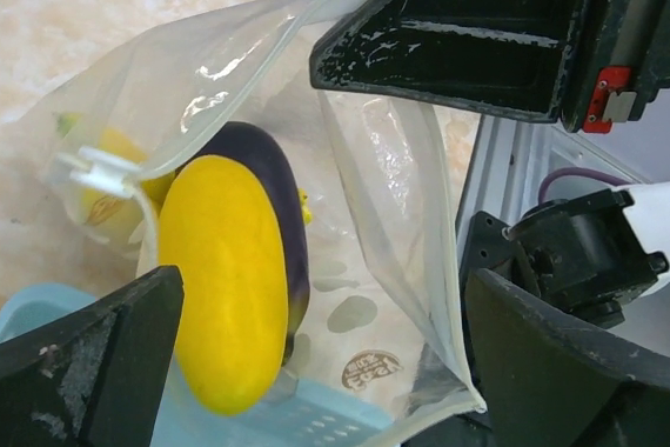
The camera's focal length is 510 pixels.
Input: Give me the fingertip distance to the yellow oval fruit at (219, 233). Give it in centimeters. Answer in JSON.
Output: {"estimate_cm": 8.2}
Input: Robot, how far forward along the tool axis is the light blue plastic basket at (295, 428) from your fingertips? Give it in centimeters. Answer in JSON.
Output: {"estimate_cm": 1.0}
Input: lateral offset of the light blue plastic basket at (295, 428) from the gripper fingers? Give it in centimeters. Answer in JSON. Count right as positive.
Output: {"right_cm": -1.3}
